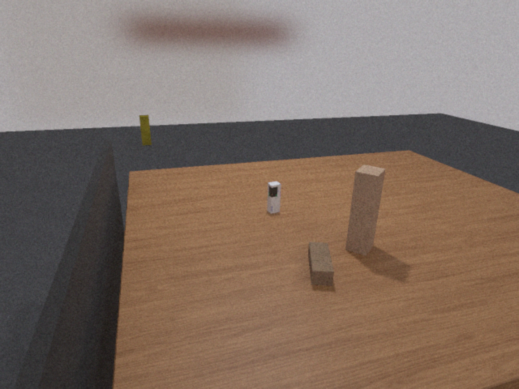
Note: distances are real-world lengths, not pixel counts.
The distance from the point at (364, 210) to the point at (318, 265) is 0.147 m.
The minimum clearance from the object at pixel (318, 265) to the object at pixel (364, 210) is 0.048 m.
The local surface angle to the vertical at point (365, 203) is 0°.
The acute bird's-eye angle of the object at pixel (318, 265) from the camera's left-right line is 86°.
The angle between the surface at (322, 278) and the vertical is 0°.
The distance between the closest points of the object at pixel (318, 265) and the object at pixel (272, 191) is 0.197 m.
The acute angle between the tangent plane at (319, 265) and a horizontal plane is 0°.
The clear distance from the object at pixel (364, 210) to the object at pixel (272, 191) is 0.202 m.
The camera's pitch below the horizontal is 23°.
